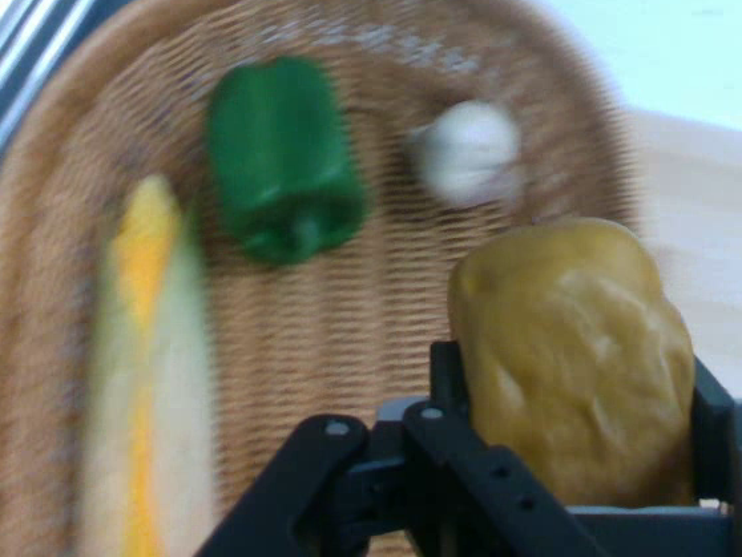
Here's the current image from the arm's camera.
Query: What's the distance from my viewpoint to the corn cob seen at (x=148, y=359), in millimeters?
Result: 328 millimeters
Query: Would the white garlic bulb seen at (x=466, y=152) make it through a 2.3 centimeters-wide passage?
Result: Nope
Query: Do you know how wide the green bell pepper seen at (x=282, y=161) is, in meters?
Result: 0.062 meters
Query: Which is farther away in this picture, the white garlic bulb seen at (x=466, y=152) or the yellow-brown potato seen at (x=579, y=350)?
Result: The white garlic bulb
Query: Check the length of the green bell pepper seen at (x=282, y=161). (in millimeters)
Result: 91 millimeters
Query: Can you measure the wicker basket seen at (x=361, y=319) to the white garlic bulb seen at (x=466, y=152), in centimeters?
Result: 9.4 centimeters
